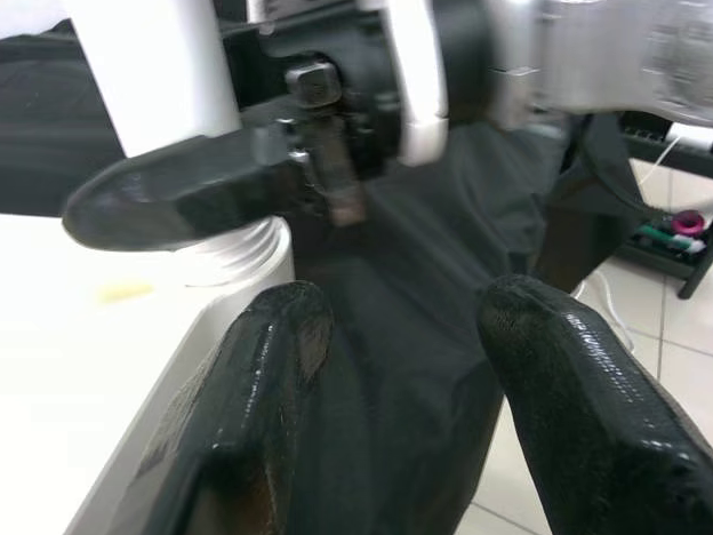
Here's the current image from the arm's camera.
What distance is the spot at pixel <227, 361> from the camera at?
Depth: 0.066 m.

Can you measure the spot at pixel <363, 26> to the spot at pixel <227, 361>?
Approximately 0.099 m.

Range to the spot at pixel <664, 70>?
I'd estimate 0.133 m.

Please report the distance between the lens and the spot at pixel <630, 23>.
It's about 0.130 m away.

Work out whether the spot at pixel <357, 39> or the spot at pixel <557, 93> is the more distant one.
Looks like the spot at pixel <557, 93>.

